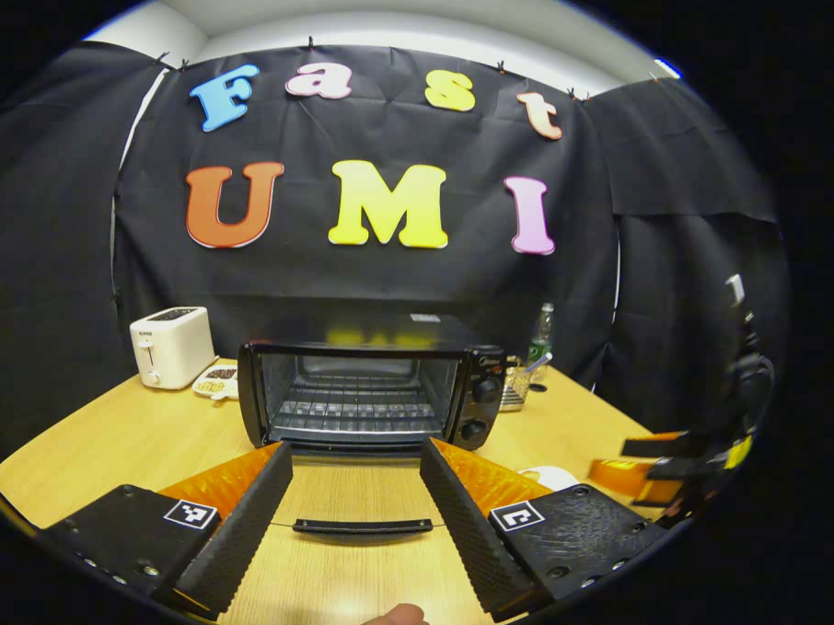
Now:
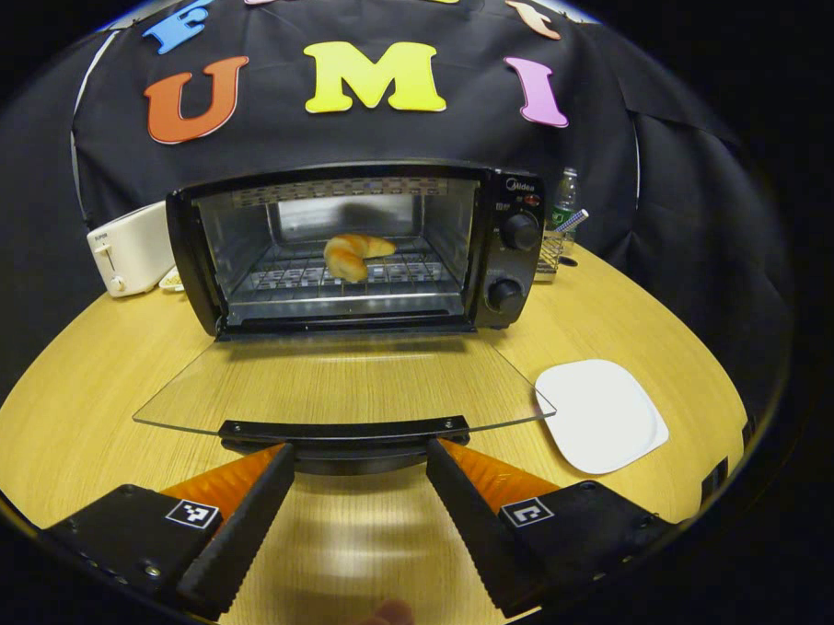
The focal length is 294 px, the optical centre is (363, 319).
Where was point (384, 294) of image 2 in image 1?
[386, 428]
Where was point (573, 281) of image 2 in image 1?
[540, 406]
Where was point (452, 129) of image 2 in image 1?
[451, 264]
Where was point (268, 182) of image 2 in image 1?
[310, 351]
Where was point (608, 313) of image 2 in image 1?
[565, 430]
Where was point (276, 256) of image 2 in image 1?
[300, 384]
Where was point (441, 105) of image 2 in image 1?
[443, 241]
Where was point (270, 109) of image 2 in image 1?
[297, 231]
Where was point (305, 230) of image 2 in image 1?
[324, 368]
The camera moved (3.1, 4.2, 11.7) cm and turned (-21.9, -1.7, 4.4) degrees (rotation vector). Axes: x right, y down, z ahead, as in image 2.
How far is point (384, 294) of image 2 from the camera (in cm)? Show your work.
Same point in image 1: (386, 428)
Lens distortion: too large to triangulate
Depth by eye ≈ 29.2 cm
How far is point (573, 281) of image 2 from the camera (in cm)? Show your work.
Same point in image 1: (540, 406)
Lens distortion: too large to triangulate
Depth by eye ≈ 37.7 cm
